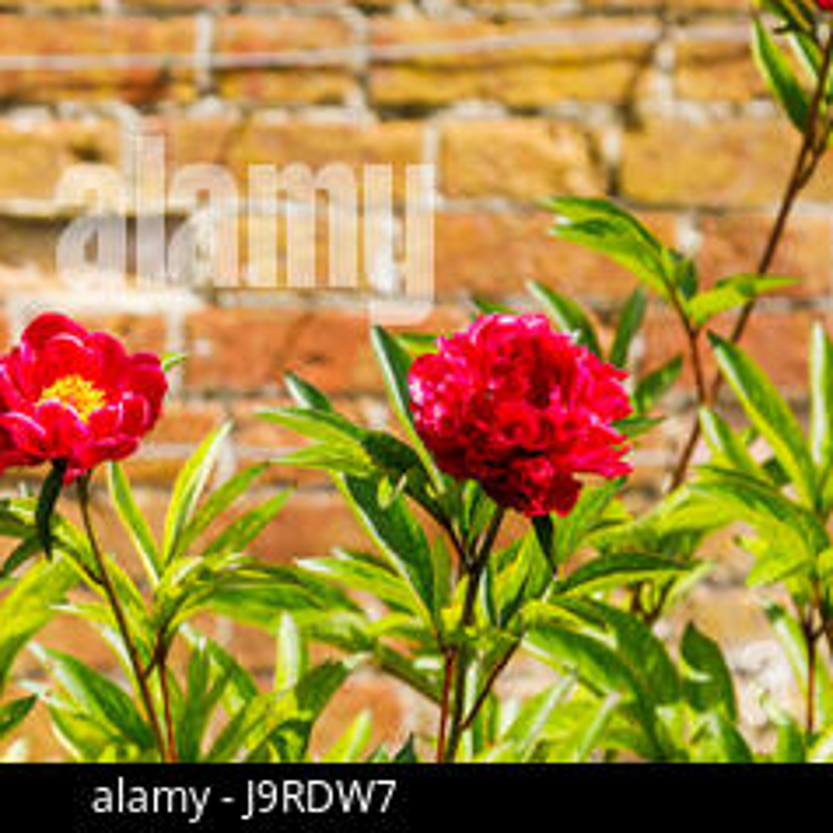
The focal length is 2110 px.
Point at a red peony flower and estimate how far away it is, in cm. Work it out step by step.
Location: (519, 411)
Opposite edges: (414, 362), (628, 467)
Size in pixels = sqrt((628 - 414)^2 + (467 - 362)^2) = 238 px
Real size: about 12.0 cm
Distance from the camera = focal length * real size / size in pixels = 2110 * 12.0 / 238 = 106.4 cm
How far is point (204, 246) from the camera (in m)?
1.61
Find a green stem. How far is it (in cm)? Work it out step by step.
Location: (124, 628)
Opposite edges: (78, 481), (169, 761)
Size in pixels = sqrt((169 - 78)^2 + (761 - 481)^2) = 294 px
Real size: about 16.9 cm
Distance from the camera = focal length * real size / size in pixels = 2110 * 16.9 / 294 = 121.3 cm
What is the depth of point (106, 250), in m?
1.61
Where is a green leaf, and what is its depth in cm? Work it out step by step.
Location: (771, 418)
Opposite edges: (712, 334), (817, 509)
Size in pixels = sqrt((817 - 712)^2 + (509 - 334)^2) = 204 px
Real size: about 13.0 cm
Distance from the camera = focal length * real size / size in pixels = 2110 * 13.0 / 204 = 134.5 cm
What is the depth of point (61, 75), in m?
1.58
